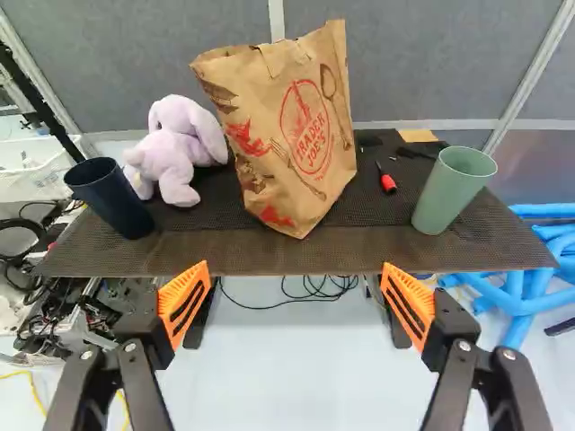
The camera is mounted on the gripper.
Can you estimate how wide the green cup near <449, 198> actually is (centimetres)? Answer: 9 centimetres
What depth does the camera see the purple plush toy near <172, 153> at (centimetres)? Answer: 53 centimetres
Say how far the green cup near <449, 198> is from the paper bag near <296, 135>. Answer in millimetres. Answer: 316 millimetres
